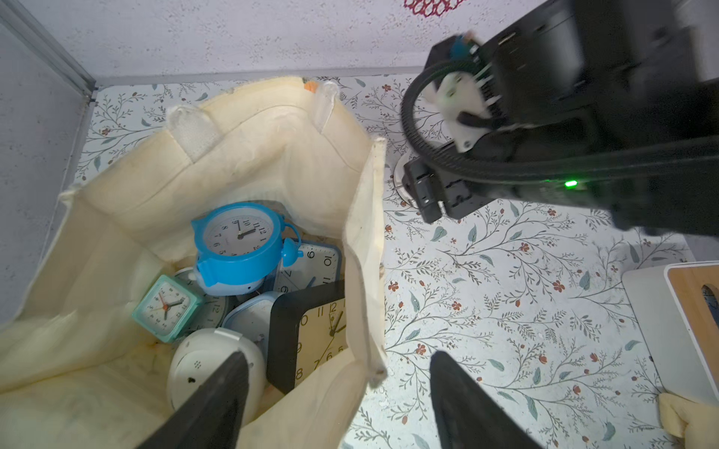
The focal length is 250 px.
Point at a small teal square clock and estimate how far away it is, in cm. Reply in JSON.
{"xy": [166, 309], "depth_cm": 30.9}
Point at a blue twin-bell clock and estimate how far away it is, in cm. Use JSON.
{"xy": [238, 234], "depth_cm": 30.3}
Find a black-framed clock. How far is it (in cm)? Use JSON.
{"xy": [308, 318], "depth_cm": 26.3}
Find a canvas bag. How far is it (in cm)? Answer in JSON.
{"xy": [268, 142], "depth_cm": 24.2}
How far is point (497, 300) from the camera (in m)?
0.41
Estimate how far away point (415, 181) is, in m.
0.24
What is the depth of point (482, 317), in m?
0.40
